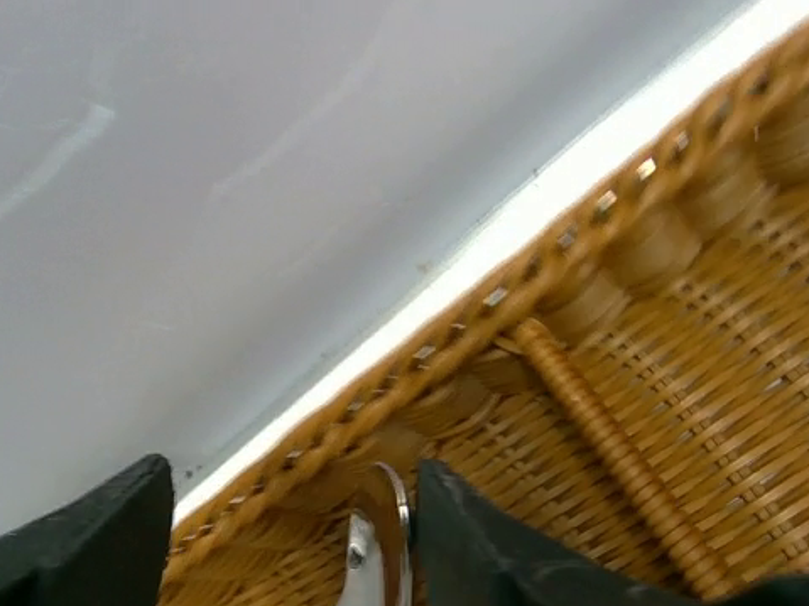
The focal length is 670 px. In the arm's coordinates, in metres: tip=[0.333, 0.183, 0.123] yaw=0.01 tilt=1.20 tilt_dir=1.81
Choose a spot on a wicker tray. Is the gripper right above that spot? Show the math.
Wicker tray: at (649, 384)
Going straight down, the gripper lands at: (454, 509)
Gap right in the picture ≈ 0.068 m
Gap up in the picture ≈ 0.035 m
Picture right, in the arm's axes = (cos(yaw), sin(yaw)) = (cos(0.01), sin(0.01)) = (1.000, 0.010)
Picture up, in the arm's axes = (-sin(yaw), cos(yaw)) = (-0.010, 1.000)
Move = gap right · picture right + gap up · picture up = 0.068 · (1.000, 0.010) + 0.035 · (-0.010, 1.000) = (0.068, 0.036) m
Target = tip + move = (0.333, 0.183) + (0.068, 0.036) = (0.401, 0.219) m
Length of the move = √(0.068² + 0.036²) = 0.077 m
Lined up (within 0.02 m)? 0.077 ≥ 0.02, so no
